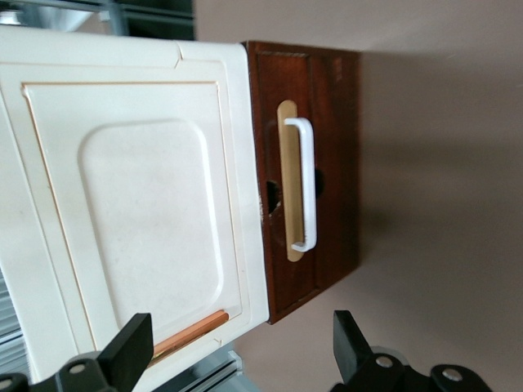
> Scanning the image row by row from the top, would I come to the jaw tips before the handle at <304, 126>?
No
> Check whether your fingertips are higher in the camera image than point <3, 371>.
Yes
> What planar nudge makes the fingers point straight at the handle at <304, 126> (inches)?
2.4 inches to the right, 4.0 inches up
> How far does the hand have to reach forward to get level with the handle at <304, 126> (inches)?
Approx. 8.7 inches
